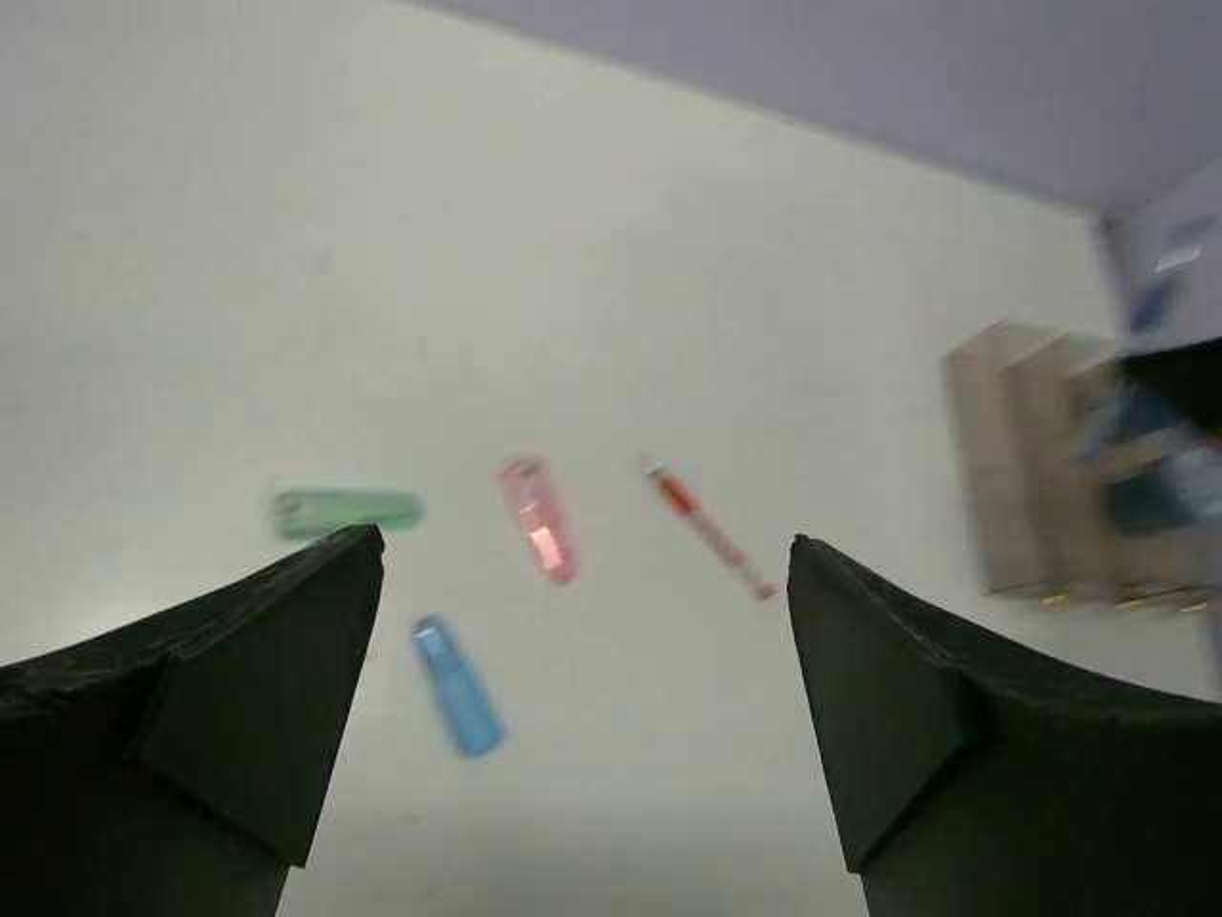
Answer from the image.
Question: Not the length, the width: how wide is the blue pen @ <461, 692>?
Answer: approx. 2.7 centimetres

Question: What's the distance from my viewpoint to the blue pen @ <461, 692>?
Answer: approx. 43.5 centimetres

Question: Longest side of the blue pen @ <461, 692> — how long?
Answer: approx. 8.5 centimetres

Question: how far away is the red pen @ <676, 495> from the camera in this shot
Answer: approx. 54.0 centimetres

